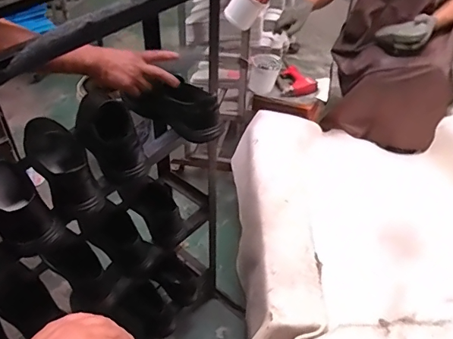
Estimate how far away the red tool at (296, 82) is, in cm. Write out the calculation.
Edge pixels: (281, 79), (315, 80)
Physical span parallel to the image plane ≈ 13.6 cm
Span in the image = √((315 − 281)² + (80 − 79)²) = 34 px
Focal length ≈ 430 px
Distance from the camera = focal length × physical span / span in the image = 430 × 13.6 / 34 = 172.0 cm
